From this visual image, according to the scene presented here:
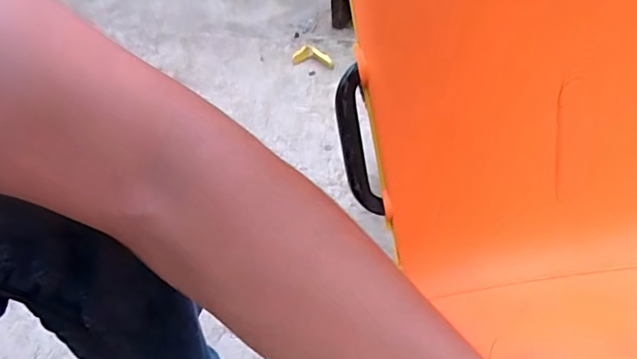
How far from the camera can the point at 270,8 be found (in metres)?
1.656

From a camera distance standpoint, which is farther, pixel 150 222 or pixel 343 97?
pixel 343 97

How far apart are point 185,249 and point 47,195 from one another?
61 millimetres

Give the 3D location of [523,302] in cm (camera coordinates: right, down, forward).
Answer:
(17.1, 10.2, 41.4)

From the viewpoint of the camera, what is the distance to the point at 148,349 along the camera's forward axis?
356 mm

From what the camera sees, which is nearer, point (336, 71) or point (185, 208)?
point (185, 208)

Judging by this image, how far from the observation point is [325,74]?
4.073 ft

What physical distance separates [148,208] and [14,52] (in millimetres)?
79

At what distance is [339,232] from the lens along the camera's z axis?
212mm

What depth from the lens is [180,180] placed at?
0.668 ft

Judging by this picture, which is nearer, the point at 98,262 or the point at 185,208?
the point at 185,208

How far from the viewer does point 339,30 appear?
140.4 centimetres

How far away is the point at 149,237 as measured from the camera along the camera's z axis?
21.2 cm

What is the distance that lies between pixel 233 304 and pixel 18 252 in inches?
5.23

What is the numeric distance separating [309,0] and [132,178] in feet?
5.236

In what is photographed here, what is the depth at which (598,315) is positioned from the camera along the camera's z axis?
1.285 ft

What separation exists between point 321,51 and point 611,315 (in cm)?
105.1

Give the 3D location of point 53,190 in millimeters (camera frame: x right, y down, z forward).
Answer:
(-110, 5, 203)

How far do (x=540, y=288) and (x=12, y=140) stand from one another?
39.6 cm

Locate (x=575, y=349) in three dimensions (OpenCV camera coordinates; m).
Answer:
(0.196, 0.129, 0.378)

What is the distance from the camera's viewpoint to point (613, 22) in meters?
0.346

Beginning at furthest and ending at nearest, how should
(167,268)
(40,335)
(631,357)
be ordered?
(40,335), (631,357), (167,268)

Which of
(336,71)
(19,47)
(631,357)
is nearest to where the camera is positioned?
(19,47)
